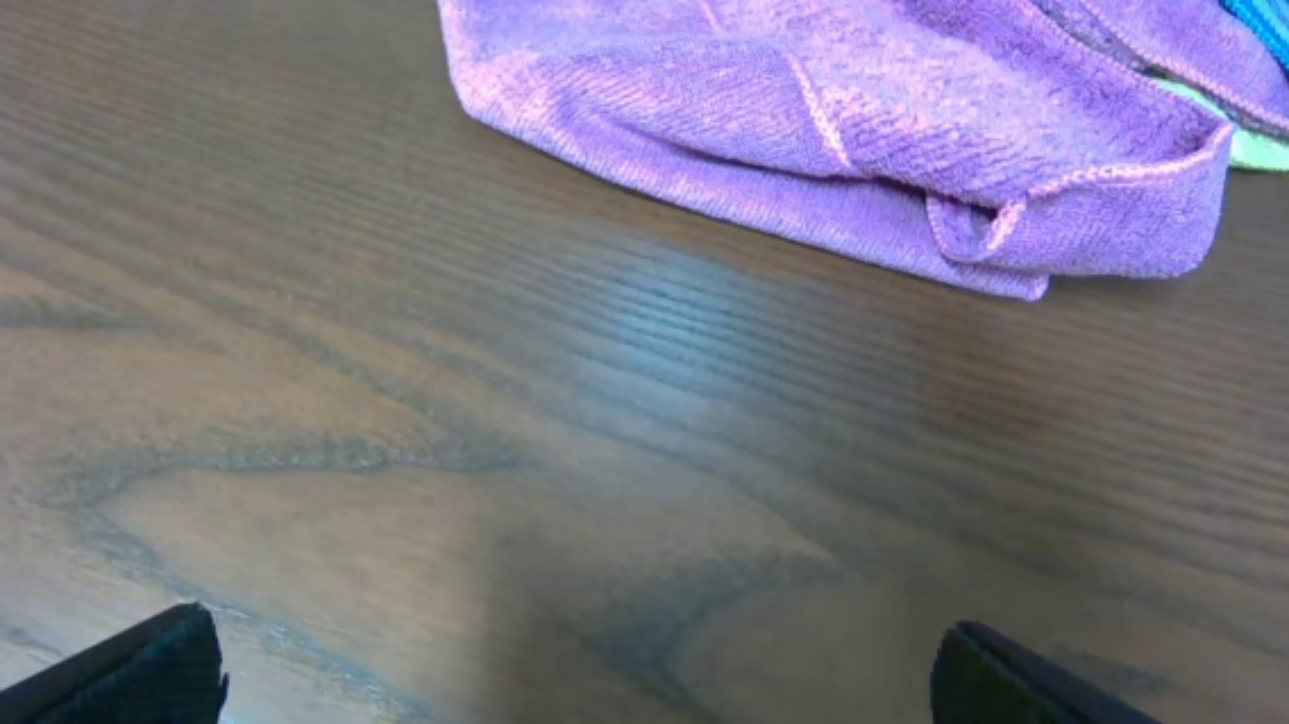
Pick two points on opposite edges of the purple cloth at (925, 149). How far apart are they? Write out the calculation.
Actual span: about 16.9 cm
Endpoints: (545, 149), (1226, 149)
Apparent span = 1226 - 545 = 681 px
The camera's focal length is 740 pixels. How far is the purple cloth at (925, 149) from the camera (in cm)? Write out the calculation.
Depth = focal length * actual span / apparent span = 740 * 16.9 / 681 = 18.4 cm
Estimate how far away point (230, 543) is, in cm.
17.3
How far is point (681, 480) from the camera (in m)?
0.185
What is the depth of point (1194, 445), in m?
0.196
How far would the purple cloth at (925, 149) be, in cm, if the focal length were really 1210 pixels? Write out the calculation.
Depth = focal length * actual span / apparent span = 1210 * 16.9 / 681 = 30.0 cm
